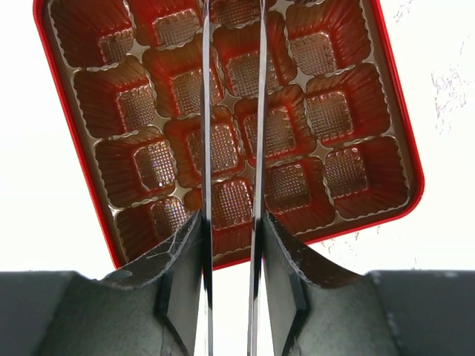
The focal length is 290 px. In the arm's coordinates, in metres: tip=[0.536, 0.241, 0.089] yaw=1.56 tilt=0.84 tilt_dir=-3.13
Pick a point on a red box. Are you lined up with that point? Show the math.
Red box: at (141, 164)
Going straight down, the gripper lands at: (235, 204)
Offset right in the picture ≈ -0.070 m
Offset up in the picture ≈ 0.030 m
Picture right, in the arm's axes = (cos(yaw), sin(yaw)) = (cos(1.56), sin(1.56)) = (0.011, 1.000)
Picture up, in the arm's axes = (-sin(yaw), cos(yaw)) = (-1.000, 0.011)
Move = offset right × picture right + offset up × picture up = -0.070 × (0.011, 1.000) + 0.030 × (-1.000, 0.011) = (-0.031, -0.070) m
Target = tip + move = (0.536, 0.241) + (-0.031, -0.070) = (0.505, 0.171) m
Length of the move = √((-0.031)² + (-0.070)²) = 0.077 m
Lined up (within 0.02 m)? 0.077 ≥ 0.02, so no
